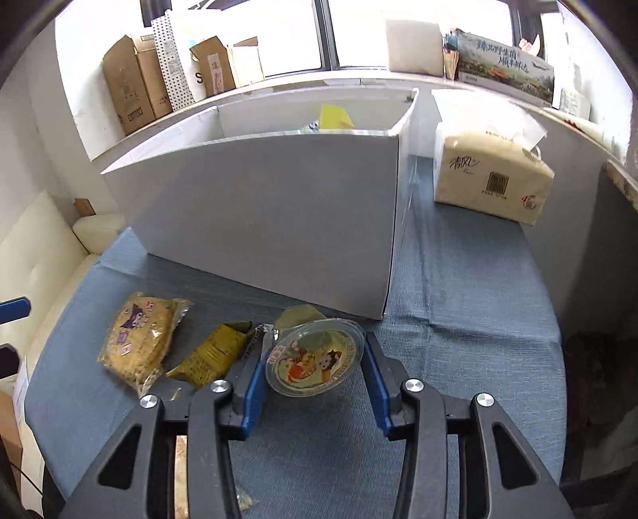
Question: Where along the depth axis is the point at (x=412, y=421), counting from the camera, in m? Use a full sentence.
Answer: The estimated depth of the point at (x=412, y=421) from the camera is 0.064 metres.

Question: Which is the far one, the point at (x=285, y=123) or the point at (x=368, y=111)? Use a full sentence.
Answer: Looking at the point at (x=285, y=123) and the point at (x=368, y=111), the one further back is the point at (x=285, y=123).

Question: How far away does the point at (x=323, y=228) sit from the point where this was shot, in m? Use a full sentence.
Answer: The picture puts the point at (x=323, y=228) at a depth of 0.116 metres.

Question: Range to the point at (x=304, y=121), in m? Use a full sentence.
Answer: Relative to the camera, the point at (x=304, y=121) sits at a depth of 0.262 metres.

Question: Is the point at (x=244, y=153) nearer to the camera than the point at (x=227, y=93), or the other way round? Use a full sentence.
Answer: Between the point at (x=227, y=93) and the point at (x=244, y=153), the one closer to the camera is the point at (x=244, y=153).

